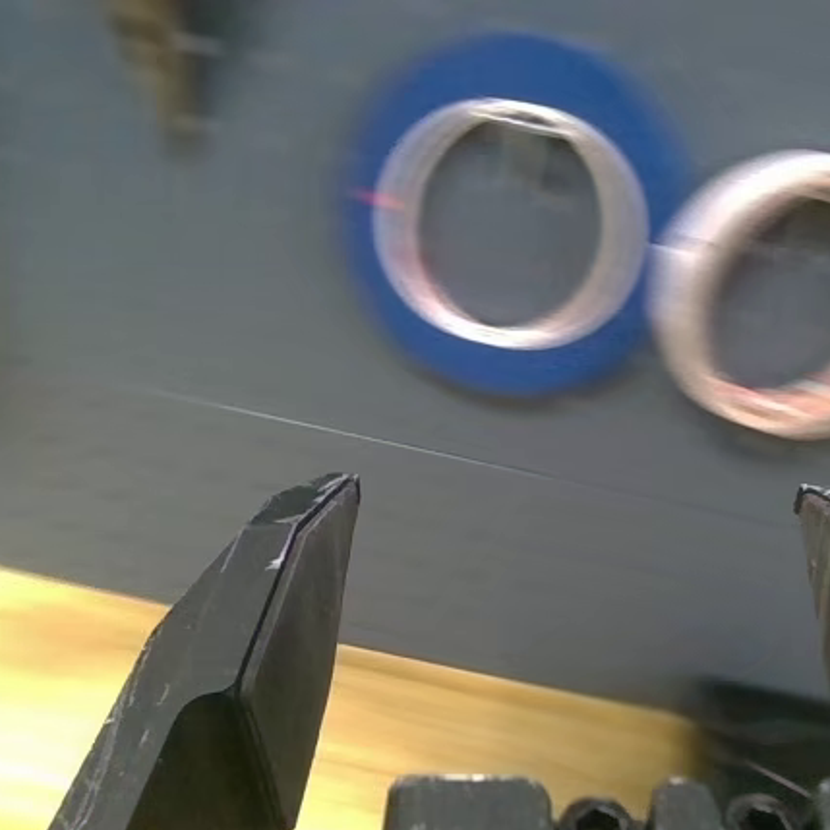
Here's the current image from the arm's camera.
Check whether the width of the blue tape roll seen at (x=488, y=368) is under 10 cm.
yes

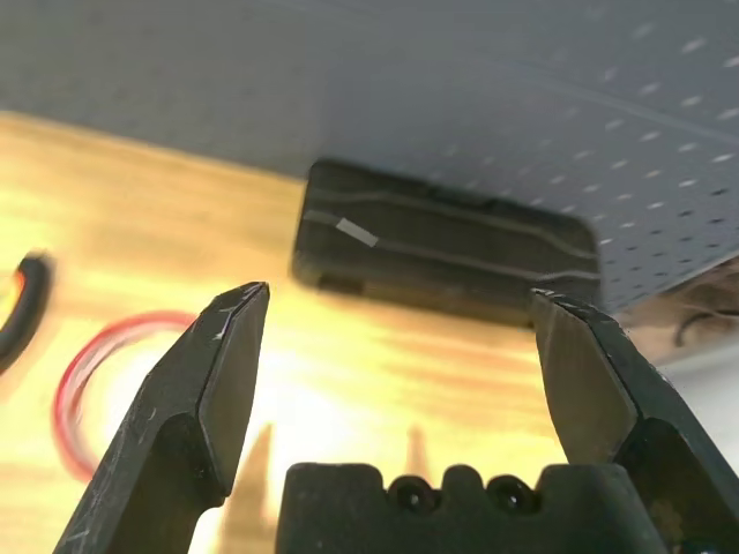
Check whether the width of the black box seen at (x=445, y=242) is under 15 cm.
yes

